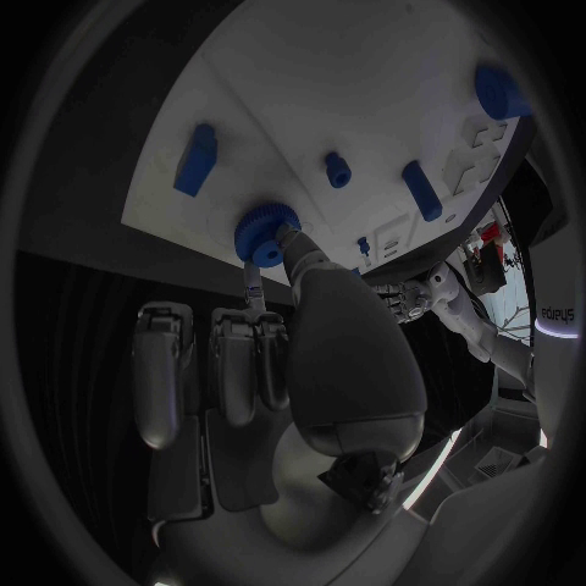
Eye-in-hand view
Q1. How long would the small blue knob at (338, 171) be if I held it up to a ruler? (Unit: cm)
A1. 1.9 cm end to end.

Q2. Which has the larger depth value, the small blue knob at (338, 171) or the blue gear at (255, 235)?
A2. The blue gear is the more distant one.

